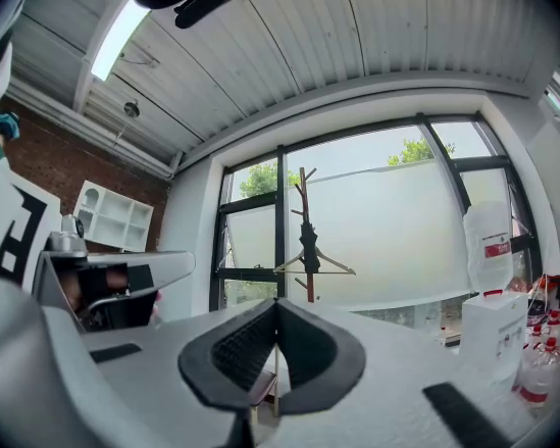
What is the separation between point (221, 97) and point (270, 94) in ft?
1.765

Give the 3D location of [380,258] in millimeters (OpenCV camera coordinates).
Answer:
(806, 276, 1090)

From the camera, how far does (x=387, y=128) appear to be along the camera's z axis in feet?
4.194

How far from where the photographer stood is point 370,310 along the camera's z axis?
1.029 m

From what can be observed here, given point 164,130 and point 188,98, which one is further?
point 164,130

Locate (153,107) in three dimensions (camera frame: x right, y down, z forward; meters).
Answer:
(-1.514, -1.406, 1.256)

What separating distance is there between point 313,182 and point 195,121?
166.6 cm

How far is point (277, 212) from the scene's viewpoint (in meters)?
1.517

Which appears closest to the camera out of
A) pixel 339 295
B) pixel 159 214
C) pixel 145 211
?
pixel 339 295

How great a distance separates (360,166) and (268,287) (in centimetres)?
149.3

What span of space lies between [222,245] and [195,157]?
4.468 ft

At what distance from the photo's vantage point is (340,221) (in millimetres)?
1312

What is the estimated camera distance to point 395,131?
49.79 inches

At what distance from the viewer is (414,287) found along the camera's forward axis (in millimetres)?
921

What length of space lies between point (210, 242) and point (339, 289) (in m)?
1.475

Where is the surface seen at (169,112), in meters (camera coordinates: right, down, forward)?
(-1.342, -1.368, 1.389)

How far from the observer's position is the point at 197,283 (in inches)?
58.15

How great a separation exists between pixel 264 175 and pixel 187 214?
1125 mm

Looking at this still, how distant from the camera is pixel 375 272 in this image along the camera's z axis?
1.082 m

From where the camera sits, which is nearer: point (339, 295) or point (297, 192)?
point (339, 295)

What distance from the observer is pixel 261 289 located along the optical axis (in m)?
1.503

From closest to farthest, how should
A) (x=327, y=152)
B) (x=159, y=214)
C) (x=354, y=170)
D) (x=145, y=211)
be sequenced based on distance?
(x=354, y=170) → (x=327, y=152) → (x=145, y=211) → (x=159, y=214)
